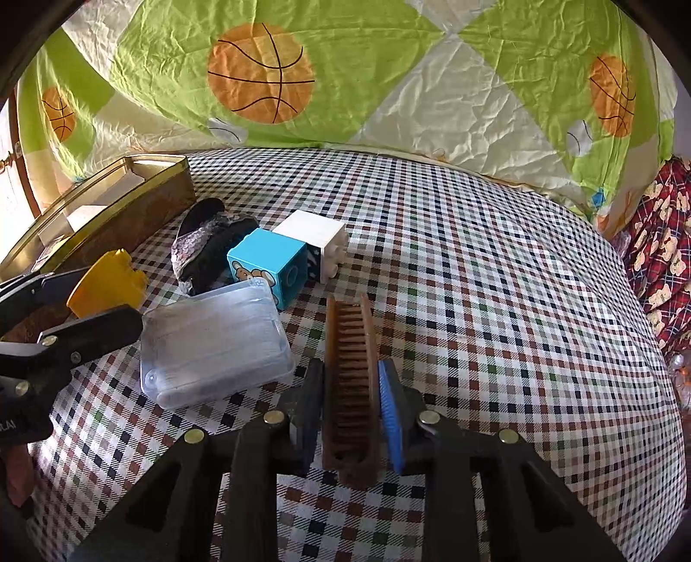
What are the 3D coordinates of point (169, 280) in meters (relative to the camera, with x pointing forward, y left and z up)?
(0.164, 0.132, 0.013)

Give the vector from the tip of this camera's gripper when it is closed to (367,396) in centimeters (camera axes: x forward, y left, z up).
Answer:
(-2.2, -0.7, -0.6)

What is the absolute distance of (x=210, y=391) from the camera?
10.2cm

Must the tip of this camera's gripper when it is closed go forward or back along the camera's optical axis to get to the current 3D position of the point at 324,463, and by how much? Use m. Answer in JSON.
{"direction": "back", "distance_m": 0.035}

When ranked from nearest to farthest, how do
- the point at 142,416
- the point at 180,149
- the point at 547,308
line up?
the point at 142,416 < the point at 547,308 < the point at 180,149

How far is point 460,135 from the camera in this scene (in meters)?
0.293

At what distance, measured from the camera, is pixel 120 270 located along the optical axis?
0.090 m

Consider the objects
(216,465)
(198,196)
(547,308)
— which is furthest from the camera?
(198,196)

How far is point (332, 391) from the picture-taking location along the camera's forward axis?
11.0 cm

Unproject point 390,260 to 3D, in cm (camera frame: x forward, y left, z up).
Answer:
(19.5, -3.1, 2.8)

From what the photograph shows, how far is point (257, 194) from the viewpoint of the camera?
0.252 meters

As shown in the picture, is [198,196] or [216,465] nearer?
[216,465]

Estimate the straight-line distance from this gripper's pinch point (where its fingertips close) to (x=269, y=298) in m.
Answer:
0.055

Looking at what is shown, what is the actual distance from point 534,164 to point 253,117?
16.49 inches

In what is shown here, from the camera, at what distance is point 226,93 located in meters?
0.255

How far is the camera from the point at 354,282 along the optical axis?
177mm

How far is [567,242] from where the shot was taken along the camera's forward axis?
0.257 metres

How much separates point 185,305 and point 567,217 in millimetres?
478

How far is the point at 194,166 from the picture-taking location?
1.001ft

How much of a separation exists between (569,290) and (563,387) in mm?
120

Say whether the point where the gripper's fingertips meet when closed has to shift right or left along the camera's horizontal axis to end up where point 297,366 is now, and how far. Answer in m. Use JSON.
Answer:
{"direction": "left", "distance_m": 0.028}

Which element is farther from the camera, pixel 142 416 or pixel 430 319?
pixel 430 319

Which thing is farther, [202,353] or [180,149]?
[180,149]

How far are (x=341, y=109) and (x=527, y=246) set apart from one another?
0.919 ft

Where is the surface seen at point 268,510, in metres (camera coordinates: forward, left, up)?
(0.045, 0.019, -0.050)

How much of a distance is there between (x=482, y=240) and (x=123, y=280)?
0.277 m

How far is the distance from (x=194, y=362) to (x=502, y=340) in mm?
181
